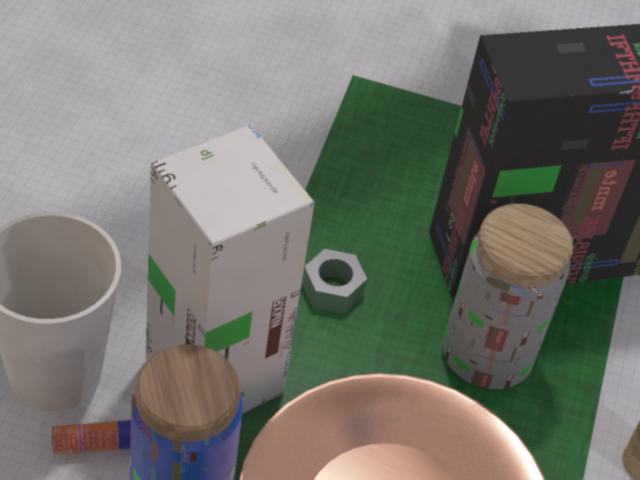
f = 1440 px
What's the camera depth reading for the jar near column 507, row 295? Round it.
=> 90 centimetres.
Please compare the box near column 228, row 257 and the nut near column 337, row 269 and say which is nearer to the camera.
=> The box.
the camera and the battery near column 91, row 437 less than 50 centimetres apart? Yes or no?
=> No.
